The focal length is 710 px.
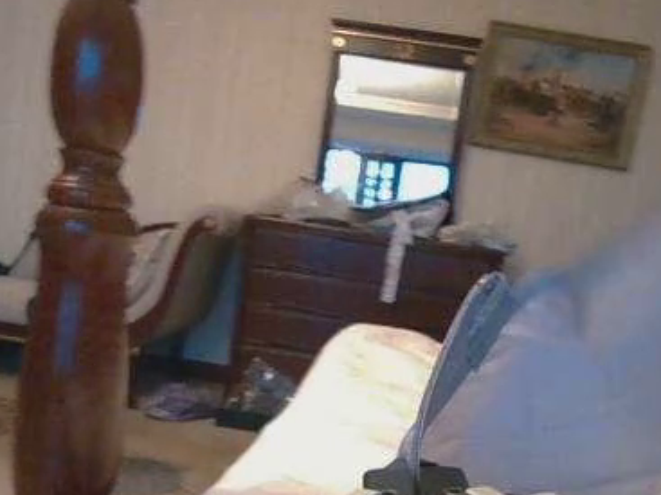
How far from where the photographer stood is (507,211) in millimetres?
3581

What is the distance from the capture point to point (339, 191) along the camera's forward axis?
3.35 metres

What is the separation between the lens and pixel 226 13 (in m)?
3.72

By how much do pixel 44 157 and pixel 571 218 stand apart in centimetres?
272.3

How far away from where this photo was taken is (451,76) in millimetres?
3578

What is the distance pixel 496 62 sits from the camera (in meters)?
3.59

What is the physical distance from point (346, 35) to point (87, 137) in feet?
10.27

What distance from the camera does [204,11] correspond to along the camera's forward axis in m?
3.73

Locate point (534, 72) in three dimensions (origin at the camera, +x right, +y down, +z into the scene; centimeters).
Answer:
(101.5, -86.3, 357.1)

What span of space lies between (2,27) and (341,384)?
3.50 metres

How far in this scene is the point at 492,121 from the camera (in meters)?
3.59

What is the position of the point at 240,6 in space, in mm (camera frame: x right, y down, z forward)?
(-443, -1199, 3714)

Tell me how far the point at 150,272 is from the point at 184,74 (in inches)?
47.60

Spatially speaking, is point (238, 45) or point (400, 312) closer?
point (400, 312)

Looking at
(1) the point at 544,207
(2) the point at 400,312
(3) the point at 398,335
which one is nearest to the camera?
(3) the point at 398,335

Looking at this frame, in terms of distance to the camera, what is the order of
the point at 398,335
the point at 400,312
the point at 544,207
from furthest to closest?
the point at 544,207 > the point at 400,312 > the point at 398,335

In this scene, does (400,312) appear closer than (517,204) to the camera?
Yes

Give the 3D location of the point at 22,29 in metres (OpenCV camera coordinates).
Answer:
(-1.565, -1.102, 3.828)

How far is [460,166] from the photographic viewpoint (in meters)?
3.59

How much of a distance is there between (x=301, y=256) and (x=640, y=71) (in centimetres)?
192.7

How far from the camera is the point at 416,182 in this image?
359.3cm

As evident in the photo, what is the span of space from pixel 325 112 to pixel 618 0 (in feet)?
5.08

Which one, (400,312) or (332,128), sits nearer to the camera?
(400,312)
